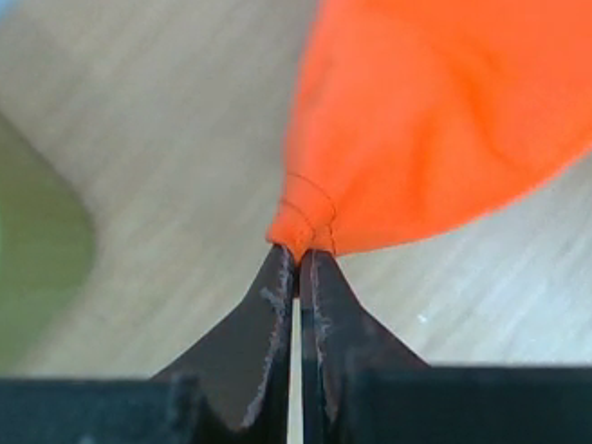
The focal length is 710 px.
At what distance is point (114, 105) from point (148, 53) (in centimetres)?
5.1

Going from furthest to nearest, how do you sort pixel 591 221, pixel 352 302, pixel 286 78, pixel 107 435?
pixel 286 78, pixel 591 221, pixel 352 302, pixel 107 435

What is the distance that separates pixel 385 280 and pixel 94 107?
27.3 cm

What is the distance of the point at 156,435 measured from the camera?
0.03 metres

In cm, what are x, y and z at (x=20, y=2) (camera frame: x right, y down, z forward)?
(-23.5, -18.7, 59.8)

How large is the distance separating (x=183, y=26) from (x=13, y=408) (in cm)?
56.7

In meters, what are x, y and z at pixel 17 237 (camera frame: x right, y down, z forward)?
(-0.165, 0.009, 0.424)

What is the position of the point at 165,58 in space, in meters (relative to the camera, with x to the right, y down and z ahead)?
(-0.106, -0.133, 0.571)

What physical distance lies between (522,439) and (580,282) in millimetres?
512

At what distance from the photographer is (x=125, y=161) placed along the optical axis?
1.873 feet

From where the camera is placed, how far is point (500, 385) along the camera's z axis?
34mm

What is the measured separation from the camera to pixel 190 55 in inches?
22.32

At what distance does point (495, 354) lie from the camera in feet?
1.68

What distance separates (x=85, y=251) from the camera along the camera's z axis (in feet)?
1.77

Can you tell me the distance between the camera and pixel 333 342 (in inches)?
3.69

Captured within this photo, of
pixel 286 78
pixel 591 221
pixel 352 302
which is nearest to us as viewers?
pixel 352 302

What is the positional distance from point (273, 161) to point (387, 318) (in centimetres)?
14.7

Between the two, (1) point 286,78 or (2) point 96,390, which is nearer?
(2) point 96,390

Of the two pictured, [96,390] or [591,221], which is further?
[591,221]

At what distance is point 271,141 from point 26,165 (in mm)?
181

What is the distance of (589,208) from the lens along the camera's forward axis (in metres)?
0.51

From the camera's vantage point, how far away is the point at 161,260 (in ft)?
1.84

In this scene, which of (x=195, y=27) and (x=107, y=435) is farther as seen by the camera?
(x=195, y=27)
